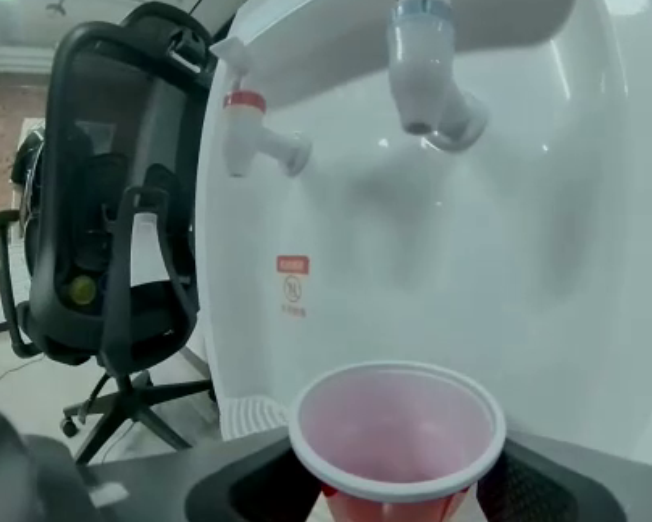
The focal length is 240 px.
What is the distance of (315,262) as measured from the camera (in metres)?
0.154

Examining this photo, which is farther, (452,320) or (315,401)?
(452,320)

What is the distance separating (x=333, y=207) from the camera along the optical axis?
144mm

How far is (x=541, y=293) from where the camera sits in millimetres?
75

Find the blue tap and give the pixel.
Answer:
(428, 75)

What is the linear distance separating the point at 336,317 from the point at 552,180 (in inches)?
5.15

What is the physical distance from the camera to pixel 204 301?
0.200m

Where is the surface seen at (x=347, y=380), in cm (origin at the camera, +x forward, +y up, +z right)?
(8.4, -4.4, 0.7)

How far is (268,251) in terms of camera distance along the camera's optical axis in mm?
181

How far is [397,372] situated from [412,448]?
0.036 meters

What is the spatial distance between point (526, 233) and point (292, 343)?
157 mm

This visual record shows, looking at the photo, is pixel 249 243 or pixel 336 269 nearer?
pixel 336 269

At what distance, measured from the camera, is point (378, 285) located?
126 mm

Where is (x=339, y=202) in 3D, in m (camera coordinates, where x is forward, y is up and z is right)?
(0.141, 0.033, 0.007)

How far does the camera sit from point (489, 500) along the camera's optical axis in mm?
44

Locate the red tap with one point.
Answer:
(262,139)

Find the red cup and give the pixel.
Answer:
(394, 464)

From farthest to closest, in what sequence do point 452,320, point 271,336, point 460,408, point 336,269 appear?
point 271,336 → point 336,269 → point 452,320 → point 460,408

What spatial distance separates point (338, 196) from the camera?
5.58 inches

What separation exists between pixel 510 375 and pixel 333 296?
0.106m
